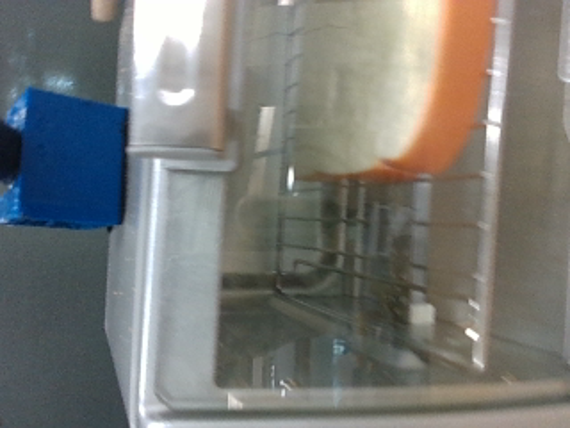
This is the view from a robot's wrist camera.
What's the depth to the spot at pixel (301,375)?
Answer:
Somewhere near 193mm.
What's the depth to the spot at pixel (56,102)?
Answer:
Somewhere near 208mm.
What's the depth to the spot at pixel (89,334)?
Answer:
Somewhere near 551mm.
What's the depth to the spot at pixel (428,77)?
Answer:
Somewhere near 191mm.
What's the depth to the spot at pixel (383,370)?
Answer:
Somewhere near 204mm.
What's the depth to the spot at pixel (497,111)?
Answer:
Somewhere near 192mm.
